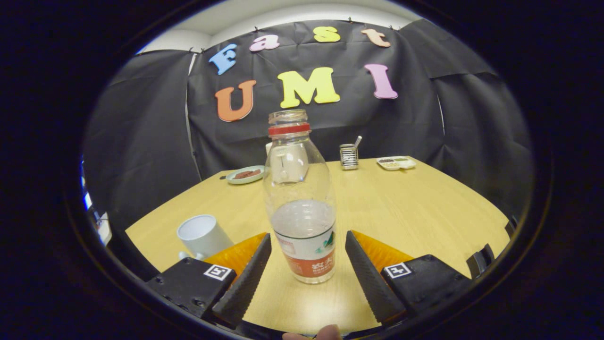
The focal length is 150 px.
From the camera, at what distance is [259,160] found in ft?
2.955

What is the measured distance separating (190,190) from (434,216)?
3.204 feet

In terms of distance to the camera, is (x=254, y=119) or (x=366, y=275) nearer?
(x=366, y=275)

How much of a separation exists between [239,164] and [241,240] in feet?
2.605

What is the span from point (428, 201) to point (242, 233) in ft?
1.362

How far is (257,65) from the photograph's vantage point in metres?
0.741

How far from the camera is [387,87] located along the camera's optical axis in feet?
2.080

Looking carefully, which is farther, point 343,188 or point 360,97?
point 360,97

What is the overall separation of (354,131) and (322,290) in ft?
2.536

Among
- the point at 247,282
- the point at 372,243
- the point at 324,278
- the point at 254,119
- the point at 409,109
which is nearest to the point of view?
the point at 247,282

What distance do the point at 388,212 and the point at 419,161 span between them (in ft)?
1.315

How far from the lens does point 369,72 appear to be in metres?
0.628

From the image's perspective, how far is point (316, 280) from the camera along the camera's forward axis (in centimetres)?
14.8

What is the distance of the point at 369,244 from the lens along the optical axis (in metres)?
0.110

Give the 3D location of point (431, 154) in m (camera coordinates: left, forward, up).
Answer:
(-0.740, 0.688, 0.147)

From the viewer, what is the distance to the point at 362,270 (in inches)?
3.40

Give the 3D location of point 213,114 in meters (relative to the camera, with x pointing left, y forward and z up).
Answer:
(0.662, 0.879, 0.502)

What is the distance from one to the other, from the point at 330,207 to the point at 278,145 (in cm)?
7.1

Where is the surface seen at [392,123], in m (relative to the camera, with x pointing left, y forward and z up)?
(-0.457, 0.692, 0.320)

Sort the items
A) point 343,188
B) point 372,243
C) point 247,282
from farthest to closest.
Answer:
point 343,188
point 372,243
point 247,282

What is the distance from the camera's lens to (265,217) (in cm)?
33.4

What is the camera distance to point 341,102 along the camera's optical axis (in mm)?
716

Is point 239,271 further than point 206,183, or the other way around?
point 206,183
